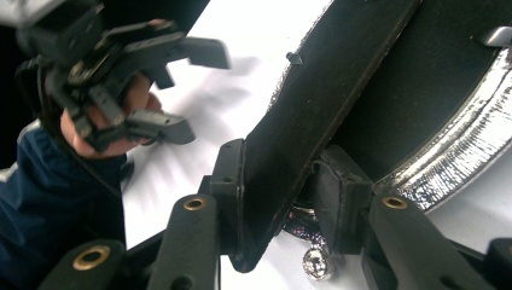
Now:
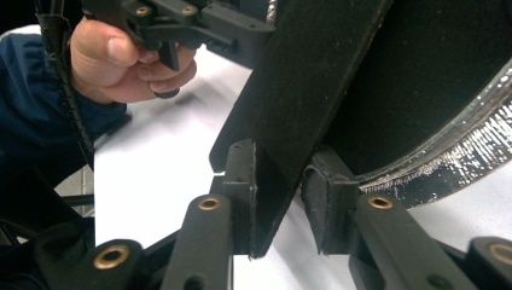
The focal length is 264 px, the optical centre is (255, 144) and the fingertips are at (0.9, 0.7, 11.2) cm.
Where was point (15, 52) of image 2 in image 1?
[30, 143]
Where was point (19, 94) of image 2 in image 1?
[42, 173]
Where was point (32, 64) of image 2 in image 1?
[43, 147]
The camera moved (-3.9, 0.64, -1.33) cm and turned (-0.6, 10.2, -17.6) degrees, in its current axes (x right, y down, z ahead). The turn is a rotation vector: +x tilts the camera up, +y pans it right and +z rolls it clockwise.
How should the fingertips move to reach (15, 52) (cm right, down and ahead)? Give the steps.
In image 1: (30, 143)
Lens distortion: small
With the camera's turn undone = (30, 143) rotated by (0.6, -10.2, 17.6) degrees = (-52, 50)
Shift in x = -52 - 15 = -67 px
Pixels from centre = -52 - 255 = -307 px
Depth = (focal length * move right - pixels from centre * move ahead) / shift = (264 * (-3.9) - (-307) * (-1.33)) / (-67) = (-1029.6 - 408.31) / (-67) = -1437.91 / (-67) = 21.5 cm
Right of the camera ~ -19.8 cm
Down from the camera ~ -7.6 cm
From the fingertips = (right, down, depth) - fingertips = (-19.8, -7.6, 21.5) - (0.9, 0.7, 11.2) = (-20.7, -8.3, 10.3) cm
Is that point where the fingertips would close? no
